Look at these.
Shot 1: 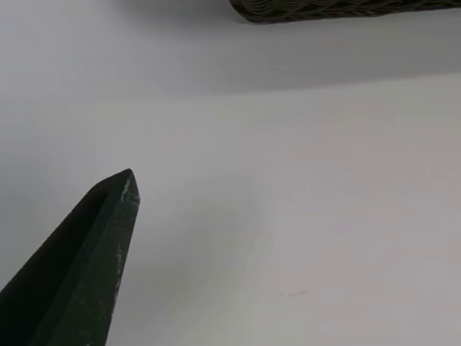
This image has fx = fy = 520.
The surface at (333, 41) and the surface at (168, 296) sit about 193 millimetres from each other.
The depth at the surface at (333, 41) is 344 millimetres.
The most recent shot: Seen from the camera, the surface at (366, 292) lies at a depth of 285 millimetres.
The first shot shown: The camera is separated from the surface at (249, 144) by 327 millimetres.
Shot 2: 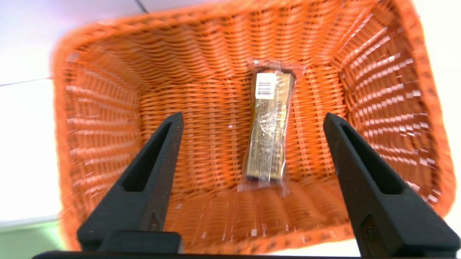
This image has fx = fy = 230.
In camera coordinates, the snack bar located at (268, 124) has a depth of 215 millimetres.
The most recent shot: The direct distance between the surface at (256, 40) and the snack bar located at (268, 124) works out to 79 millimetres.
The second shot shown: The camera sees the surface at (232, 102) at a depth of 260 millimetres.
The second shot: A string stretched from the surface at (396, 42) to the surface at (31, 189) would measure 407 millimetres.
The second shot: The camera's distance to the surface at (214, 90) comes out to 262 millimetres.
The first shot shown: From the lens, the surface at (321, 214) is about 305 millimetres away.
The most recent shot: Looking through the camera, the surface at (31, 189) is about 275 millimetres away.
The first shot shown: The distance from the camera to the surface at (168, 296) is 301 millimetres.
